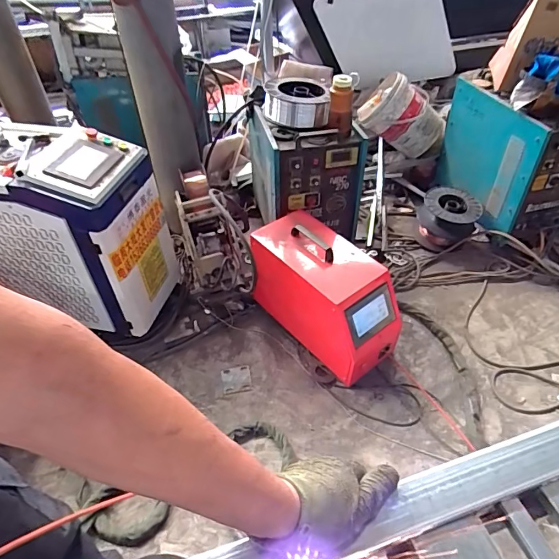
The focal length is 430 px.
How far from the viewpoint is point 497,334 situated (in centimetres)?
173.8

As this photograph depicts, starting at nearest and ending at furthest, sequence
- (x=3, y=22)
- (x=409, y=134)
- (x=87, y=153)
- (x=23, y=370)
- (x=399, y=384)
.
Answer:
1. (x=23, y=370)
2. (x=87, y=153)
3. (x=399, y=384)
4. (x=3, y=22)
5. (x=409, y=134)

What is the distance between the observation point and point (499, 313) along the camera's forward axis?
182.8cm

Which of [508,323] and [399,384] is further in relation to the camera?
[508,323]

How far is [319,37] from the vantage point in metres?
2.504

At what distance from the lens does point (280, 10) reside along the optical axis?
255.1cm

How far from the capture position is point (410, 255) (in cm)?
207.5

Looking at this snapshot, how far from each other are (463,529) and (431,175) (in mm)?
2286

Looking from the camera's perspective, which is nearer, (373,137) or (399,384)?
(399,384)

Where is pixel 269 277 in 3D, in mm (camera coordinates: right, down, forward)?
(-39, -7, 1678)

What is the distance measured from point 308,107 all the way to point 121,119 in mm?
953

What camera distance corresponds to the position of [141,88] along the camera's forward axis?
1707 millimetres

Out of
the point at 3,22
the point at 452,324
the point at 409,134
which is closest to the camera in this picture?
the point at 452,324

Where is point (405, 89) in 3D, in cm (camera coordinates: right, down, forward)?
(64.7, -97.5, 223.0)

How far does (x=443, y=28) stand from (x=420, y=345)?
1885 millimetres

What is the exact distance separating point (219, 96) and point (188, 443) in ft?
8.715

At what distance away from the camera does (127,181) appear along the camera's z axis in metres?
1.412

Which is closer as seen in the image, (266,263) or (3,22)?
(266,263)

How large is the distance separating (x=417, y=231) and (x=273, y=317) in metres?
0.935

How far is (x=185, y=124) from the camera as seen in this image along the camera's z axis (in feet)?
5.951

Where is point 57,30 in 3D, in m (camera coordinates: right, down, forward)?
(-0.965, -1.083, 1.914)

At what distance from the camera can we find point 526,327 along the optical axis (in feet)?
5.778

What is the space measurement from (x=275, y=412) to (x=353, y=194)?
0.940m
